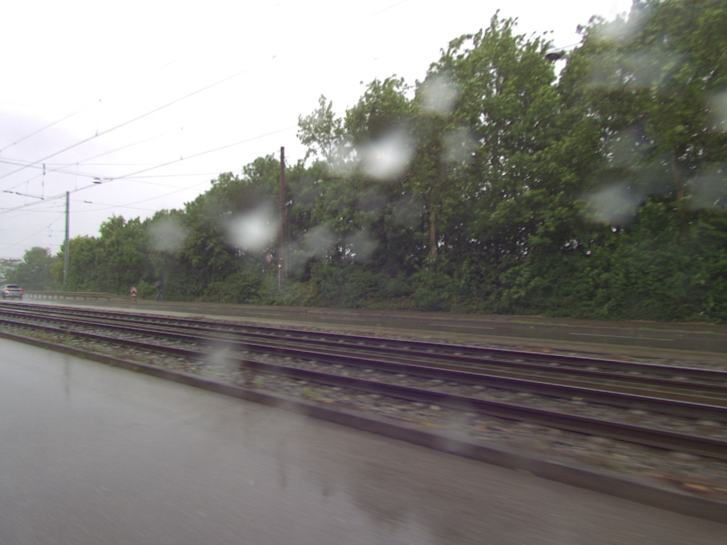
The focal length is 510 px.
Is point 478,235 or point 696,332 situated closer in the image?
point 696,332

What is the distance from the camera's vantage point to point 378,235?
32.6 meters

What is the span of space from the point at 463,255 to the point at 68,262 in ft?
173

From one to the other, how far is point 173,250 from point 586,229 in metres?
32.9

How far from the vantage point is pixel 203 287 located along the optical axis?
43.2 metres

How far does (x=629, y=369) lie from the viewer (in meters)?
9.01

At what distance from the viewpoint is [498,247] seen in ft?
90.9

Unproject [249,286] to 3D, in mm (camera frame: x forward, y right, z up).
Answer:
(39086, -8874, -1051)

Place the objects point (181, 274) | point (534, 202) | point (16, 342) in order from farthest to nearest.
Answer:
1. point (181, 274)
2. point (534, 202)
3. point (16, 342)

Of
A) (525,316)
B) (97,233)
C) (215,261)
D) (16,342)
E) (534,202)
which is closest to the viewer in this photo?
(16,342)

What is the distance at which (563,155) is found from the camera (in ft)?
82.4

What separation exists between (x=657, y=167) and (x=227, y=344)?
65.0ft

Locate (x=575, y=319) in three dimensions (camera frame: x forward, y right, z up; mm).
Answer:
(24327, 9828, -2149)

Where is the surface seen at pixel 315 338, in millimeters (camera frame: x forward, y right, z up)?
(13828, -1319, -1738)

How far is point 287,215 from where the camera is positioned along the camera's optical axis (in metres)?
37.9

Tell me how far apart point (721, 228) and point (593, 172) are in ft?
20.0

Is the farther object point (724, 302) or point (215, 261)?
point (215, 261)

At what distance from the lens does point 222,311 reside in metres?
35.4

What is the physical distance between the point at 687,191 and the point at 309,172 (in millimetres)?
24389

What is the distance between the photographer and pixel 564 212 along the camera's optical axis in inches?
930

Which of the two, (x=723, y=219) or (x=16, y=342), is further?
(x=723, y=219)

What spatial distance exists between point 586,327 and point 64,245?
58107 millimetres

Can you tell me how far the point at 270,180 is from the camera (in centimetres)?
4015
